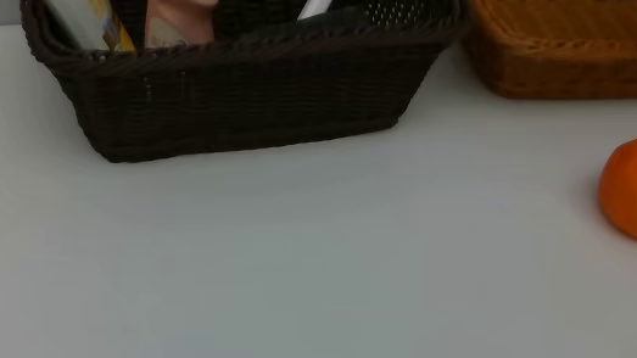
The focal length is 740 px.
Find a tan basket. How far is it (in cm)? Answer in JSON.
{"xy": [558, 54], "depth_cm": 44.0}
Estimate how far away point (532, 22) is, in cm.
51.7
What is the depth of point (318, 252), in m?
0.40
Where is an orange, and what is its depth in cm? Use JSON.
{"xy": [625, 186], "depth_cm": 40.1}
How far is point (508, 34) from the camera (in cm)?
44.7
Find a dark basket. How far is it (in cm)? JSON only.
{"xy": [242, 101], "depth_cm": 39.9}
